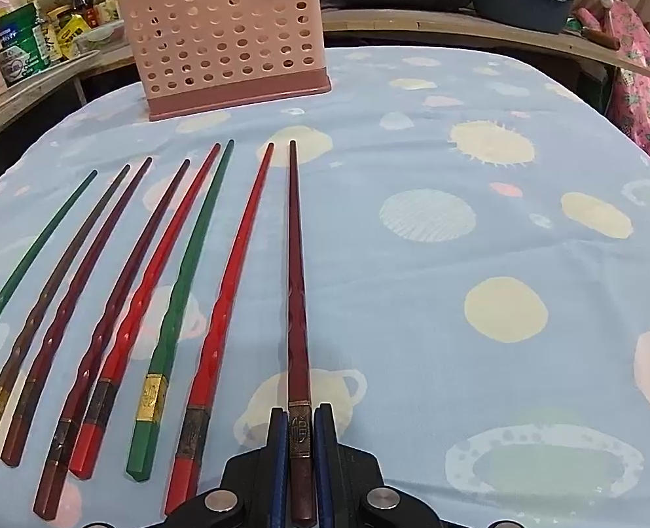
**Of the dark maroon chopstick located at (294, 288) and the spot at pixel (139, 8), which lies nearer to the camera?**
the dark maroon chopstick located at (294, 288)

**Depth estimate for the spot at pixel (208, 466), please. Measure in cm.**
~11.5 cm

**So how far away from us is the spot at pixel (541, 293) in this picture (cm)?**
~15.8 cm

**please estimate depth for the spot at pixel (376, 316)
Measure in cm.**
~15.7 cm

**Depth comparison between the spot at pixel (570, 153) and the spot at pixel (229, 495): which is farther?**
the spot at pixel (570, 153)

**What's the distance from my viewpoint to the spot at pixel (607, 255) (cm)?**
~17.3 cm

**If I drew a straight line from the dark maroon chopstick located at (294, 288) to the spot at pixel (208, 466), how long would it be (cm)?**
~8.1 cm

